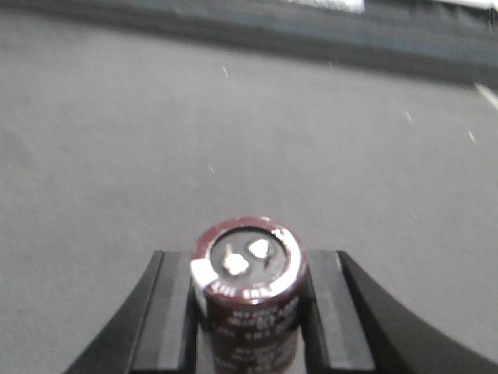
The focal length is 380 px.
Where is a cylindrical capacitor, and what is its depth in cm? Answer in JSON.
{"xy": [247, 264], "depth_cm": 9.9}
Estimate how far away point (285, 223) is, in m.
0.420
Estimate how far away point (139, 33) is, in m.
0.781
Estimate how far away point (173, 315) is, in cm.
8.6
